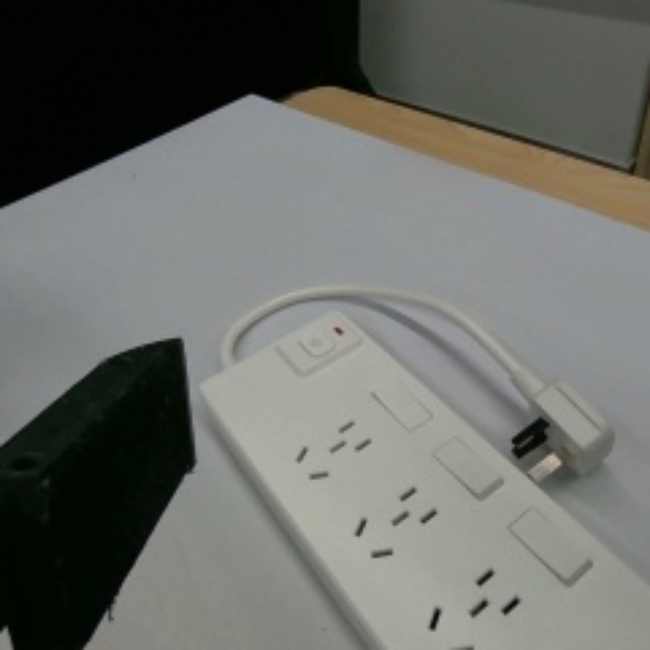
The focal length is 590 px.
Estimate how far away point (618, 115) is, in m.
1.431
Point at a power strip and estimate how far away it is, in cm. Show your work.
Position in the image: (423, 524)
Endpoints: (352, 613), (494, 453)
Span in pixels = sqrt((494 - 352)^2 + (613 - 453)^2) = 214 px
True span: about 8.4 cm
Distance from the camera = focal length * true span / span in pixels = 590 * 8.4 / 214 = 23.2 cm
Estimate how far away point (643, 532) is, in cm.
24.2
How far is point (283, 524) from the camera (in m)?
0.258
